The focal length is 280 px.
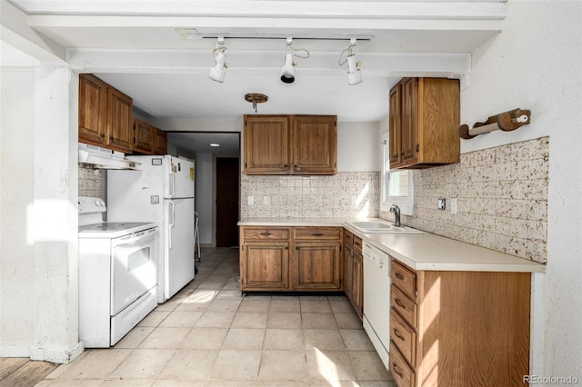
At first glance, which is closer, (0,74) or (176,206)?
(0,74)

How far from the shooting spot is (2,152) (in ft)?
6.72

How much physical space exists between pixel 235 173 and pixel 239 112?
3.00 m

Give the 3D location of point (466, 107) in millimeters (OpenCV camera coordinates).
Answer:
(1262, -620, 2049)

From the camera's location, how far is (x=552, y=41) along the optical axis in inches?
53.0

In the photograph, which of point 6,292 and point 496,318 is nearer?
point 496,318

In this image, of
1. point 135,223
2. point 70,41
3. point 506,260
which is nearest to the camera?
point 506,260

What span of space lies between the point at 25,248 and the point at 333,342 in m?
2.41

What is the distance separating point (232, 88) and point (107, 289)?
203 cm

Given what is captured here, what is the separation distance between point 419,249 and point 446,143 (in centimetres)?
88

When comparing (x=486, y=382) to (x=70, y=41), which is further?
(x=70, y=41)

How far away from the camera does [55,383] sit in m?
1.80

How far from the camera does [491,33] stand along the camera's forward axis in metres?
1.73

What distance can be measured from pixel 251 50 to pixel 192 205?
241 cm

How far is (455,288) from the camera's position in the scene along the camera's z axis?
141cm

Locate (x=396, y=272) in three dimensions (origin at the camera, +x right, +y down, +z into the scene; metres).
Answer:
(0.63, 0.47, 1.70)

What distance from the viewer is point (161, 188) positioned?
3115 mm

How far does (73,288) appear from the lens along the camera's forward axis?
208 cm

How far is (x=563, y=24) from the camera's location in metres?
1.29

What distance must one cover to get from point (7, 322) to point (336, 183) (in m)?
3.39

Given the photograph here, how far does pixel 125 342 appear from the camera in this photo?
2.32 m

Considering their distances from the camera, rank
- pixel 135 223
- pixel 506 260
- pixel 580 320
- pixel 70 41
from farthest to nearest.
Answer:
1. pixel 135 223
2. pixel 70 41
3. pixel 506 260
4. pixel 580 320

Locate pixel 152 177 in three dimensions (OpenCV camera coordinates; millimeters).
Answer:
(-1524, -175, 3123)
